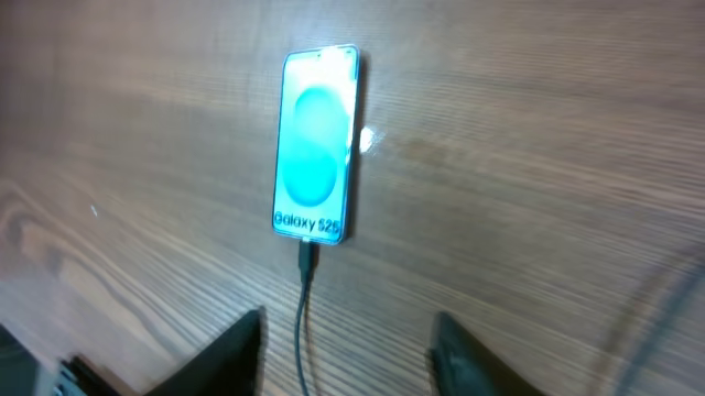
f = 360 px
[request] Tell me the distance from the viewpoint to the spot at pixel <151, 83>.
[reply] 0.388 meters
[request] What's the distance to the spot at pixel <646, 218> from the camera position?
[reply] 0.190 meters
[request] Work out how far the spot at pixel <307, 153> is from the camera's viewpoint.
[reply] 0.282 meters
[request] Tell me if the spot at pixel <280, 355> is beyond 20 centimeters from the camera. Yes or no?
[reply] Yes
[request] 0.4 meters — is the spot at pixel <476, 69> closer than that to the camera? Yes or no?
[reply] Yes
